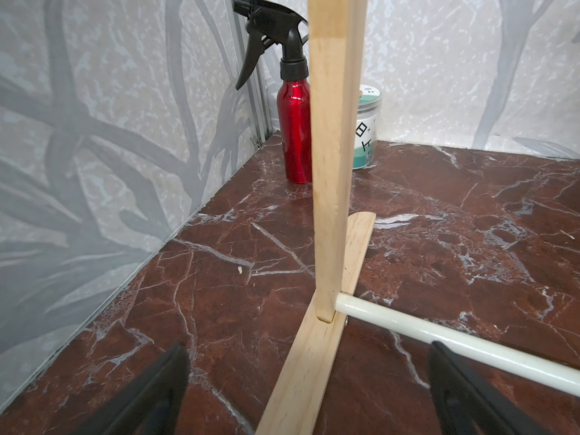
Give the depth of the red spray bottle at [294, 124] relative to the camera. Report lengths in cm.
28.7
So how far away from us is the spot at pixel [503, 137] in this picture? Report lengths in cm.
35.9
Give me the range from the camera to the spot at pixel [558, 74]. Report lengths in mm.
295
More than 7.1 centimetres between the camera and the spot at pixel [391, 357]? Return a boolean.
true
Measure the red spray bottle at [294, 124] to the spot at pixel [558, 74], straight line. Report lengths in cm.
35.7
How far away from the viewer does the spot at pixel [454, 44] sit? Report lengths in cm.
32.2
